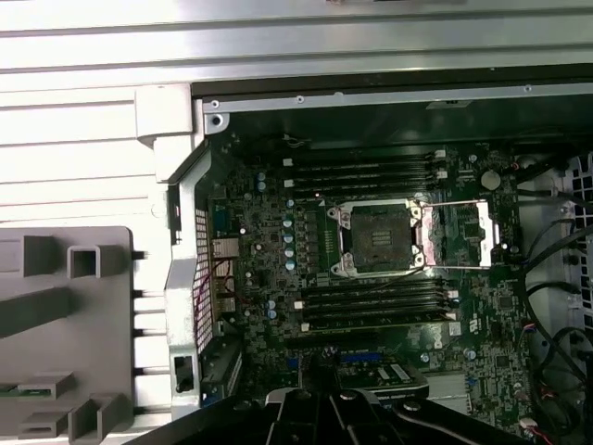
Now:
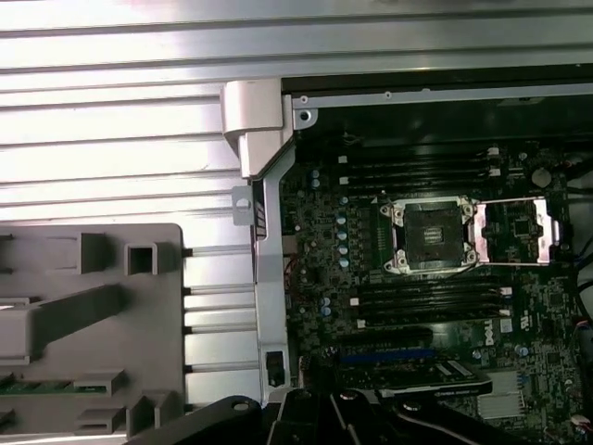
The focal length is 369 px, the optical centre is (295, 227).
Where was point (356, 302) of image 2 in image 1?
[300, 305]
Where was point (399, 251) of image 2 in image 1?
[347, 254]
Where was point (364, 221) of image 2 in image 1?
[311, 223]
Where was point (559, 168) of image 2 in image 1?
[509, 170]
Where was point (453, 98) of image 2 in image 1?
[366, 102]
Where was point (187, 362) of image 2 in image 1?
[137, 365]
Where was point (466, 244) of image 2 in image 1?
[414, 247]
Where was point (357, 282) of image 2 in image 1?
[304, 285]
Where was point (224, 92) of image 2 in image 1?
[137, 96]
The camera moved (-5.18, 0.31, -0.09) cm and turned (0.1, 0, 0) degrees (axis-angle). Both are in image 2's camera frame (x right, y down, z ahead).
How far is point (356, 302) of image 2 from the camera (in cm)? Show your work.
Same point in image 1: (300, 305)
Lens distortion: small
Without the rotation = (300, 305) rotated by (-0.1, 0, 0) degrees = (300, 306)
Shift in x = 300 - 356 = -56 px
Pixels from centre = 300 - 295 = 5 px
Depth = (focal length * move right - pixels from centre * move ahead) / shift = (369 * (-5.18) - 5 * (-0.09)) / (-56) = (-1911.42 - (-0.45)) / (-56) = -1910.97 / (-56) = 34.1 cm
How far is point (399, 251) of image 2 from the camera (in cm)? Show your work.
Same point in image 1: (347, 254)
Lens distortion: small
Without the rotation = (347, 254) rotated by (-0.1, 0, 0) degrees = (347, 255)
Shift in x = 347 - 399 = -52 px
Pixels from centre = 347 - 295 = 52 px
Depth = (focal length * move right - pixels from centre * move ahead) / shift = (369 * (-5.18) - 52 * (-0.09)) / (-52) = (-1911.42 - (-4.68)) / (-52) = -1906.74 / (-52) = 36.7 cm
